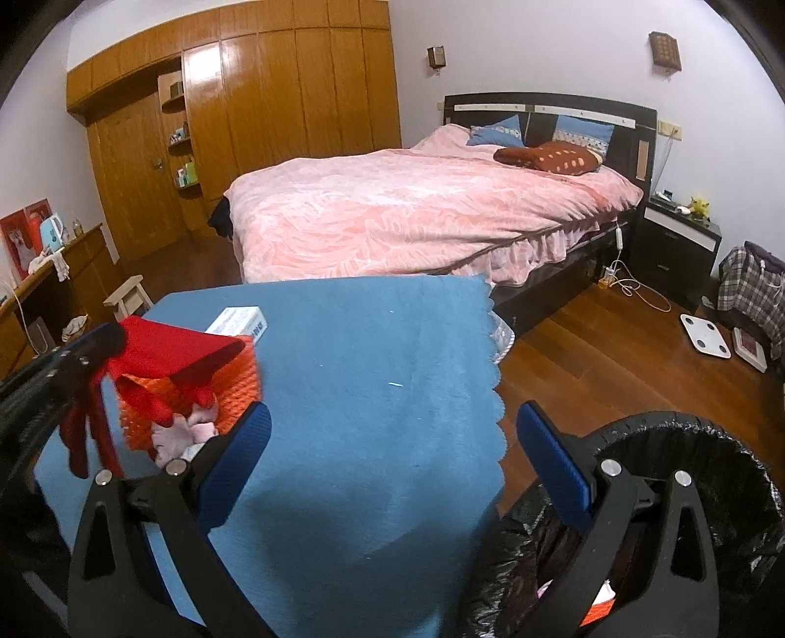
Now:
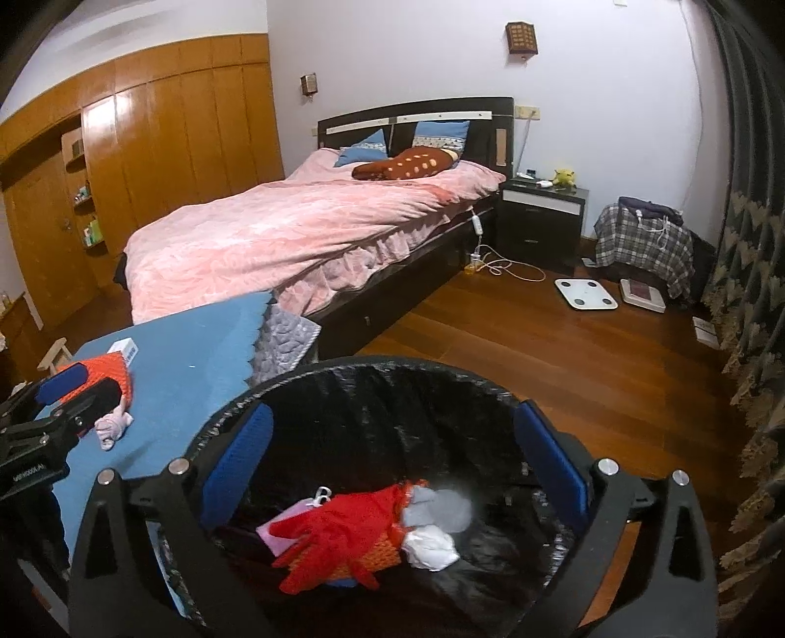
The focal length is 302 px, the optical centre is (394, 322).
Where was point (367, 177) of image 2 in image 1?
[512, 162]
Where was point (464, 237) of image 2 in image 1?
[604, 249]
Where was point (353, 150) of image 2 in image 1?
[488, 132]
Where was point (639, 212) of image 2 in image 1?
[763, 263]
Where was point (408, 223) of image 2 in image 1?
[570, 223]
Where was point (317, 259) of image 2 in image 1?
[489, 243]
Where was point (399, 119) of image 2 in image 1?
[537, 108]
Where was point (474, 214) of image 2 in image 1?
[617, 226]
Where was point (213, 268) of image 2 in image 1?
[367, 228]
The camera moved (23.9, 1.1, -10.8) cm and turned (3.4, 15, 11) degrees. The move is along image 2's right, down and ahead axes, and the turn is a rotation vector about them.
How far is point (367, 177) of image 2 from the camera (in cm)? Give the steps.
Same point in image 1: (512, 162)
Lens distortion: too large to triangulate
Depth by eye ≈ 151.8 cm
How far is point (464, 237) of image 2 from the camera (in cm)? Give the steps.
Same point in image 1: (604, 249)
Lens distortion: too large to triangulate
Depth by eye ≈ 149.1 cm
